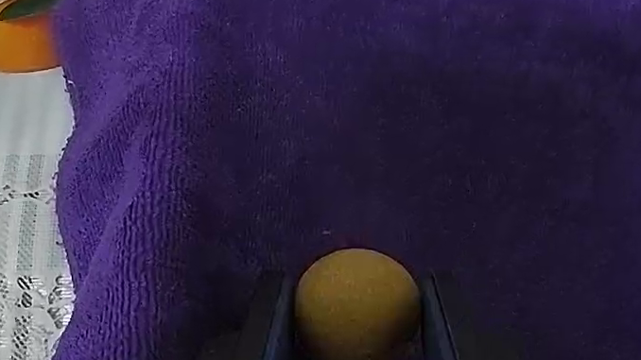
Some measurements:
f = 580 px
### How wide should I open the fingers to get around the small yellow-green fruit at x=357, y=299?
0.026 metres

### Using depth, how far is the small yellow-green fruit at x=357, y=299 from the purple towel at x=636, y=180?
0.114 metres

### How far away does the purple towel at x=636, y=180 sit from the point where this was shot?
0.176 metres

